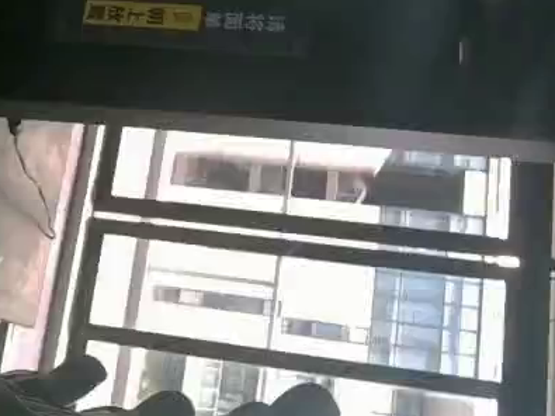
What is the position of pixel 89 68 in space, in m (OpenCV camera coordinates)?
(-0.151, -0.112, 0.474)

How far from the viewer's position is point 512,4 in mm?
493

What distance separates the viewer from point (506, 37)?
486 mm

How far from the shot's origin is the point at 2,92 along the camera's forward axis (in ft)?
1.54

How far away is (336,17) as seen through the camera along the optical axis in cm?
48.9

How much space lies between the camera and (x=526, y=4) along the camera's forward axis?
19.44 inches

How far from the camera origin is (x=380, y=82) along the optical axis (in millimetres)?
476

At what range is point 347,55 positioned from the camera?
0.48 meters

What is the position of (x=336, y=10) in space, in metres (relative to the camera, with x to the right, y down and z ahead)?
(0.042, -0.151, 0.491)

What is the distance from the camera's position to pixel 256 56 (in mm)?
479

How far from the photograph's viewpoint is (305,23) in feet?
1.60

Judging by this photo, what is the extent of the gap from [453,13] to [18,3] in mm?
342

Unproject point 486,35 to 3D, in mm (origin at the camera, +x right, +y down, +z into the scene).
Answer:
(150, -125, 487)
